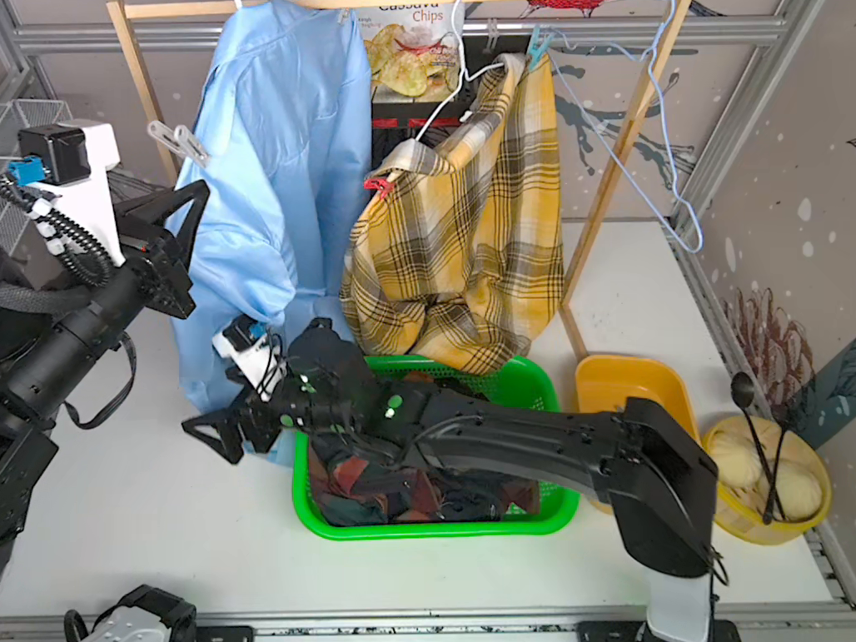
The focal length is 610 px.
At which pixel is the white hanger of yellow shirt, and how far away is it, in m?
(431, 122), 0.703 m
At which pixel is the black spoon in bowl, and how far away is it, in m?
(743, 393), 0.899 m
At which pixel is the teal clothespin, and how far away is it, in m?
(537, 52), 0.793 m
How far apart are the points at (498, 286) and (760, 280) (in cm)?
46.5
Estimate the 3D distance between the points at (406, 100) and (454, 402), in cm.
48.7
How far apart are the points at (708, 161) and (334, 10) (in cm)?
86.3
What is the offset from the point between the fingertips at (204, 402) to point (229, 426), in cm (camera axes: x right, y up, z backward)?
5.0, -0.7, 8.9
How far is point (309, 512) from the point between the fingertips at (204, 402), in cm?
20.5
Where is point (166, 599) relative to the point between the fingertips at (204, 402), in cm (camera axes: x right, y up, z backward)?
-2.9, -20.9, 5.3
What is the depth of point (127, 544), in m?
0.965
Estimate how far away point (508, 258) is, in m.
1.031
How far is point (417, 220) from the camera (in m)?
0.799
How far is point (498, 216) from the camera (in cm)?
98.0
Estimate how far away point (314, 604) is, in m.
0.801
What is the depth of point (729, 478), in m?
0.853
